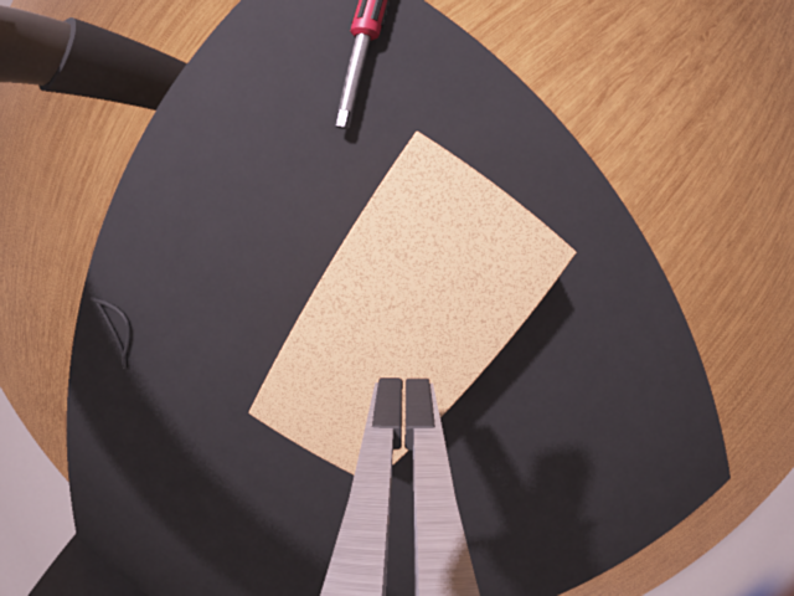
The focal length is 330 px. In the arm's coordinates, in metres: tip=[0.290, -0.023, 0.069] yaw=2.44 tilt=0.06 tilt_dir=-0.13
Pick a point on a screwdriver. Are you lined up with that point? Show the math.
Screwdriver: at (364, 32)
Going straight down, the gripper lands at: (409, 333)
Offset right in the image: about -0.029 m
Offset up in the image: about 0.166 m
Image right, in the arm's axes = (cos(yaw), sin(yaw)) = (cos(2.44), sin(2.44)) = (-0.764, 0.645)
Image up, in the arm's axes = (-sin(yaw), cos(yaw)) = (-0.645, -0.764)
Move = offset right * image right + offset up * image up = -0.029 * (-0.764, 0.645) + 0.166 * (-0.645, -0.764) = (-0.085, -0.146) m
Goal = tip + move = (0.290, -0.023) + (-0.085, -0.146) = (0.205, -0.169) m
Distance to move = sqrt((-0.085)^2 + (-0.146)^2) = 0.169 m
Lined up (within 0.02 m)? 0.169 >= 0.02, so no
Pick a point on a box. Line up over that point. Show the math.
Box: at (410, 301)
Going straight down, the gripper lands at: (409, 333)
Offset right in the image: about -0.001 m
Offset up in the image: about 0.016 m
Image right, in the arm's axes = (cos(yaw), sin(yaw)) = (cos(2.44), sin(2.44)) = (-0.764, 0.645)
Image up, in the arm's axes = (-sin(yaw), cos(yaw)) = (-0.645, -0.764)
Move = offset right * image right + offset up * image up = -0.001 * (-0.764, 0.645) + 0.016 * (-0.645, -0.764) = (-0.010, -0.013) m
Goal = tip + move = (0.290, -0.023) + (-0.010, -0.013) = (0.280, -0.036) m
Distance to move = sqrt((-0.010)^2 + (-0.013)^2) = 0.016 m
Lined up before moving (within 0.02 m)? 0.016 < 0.02, so yes
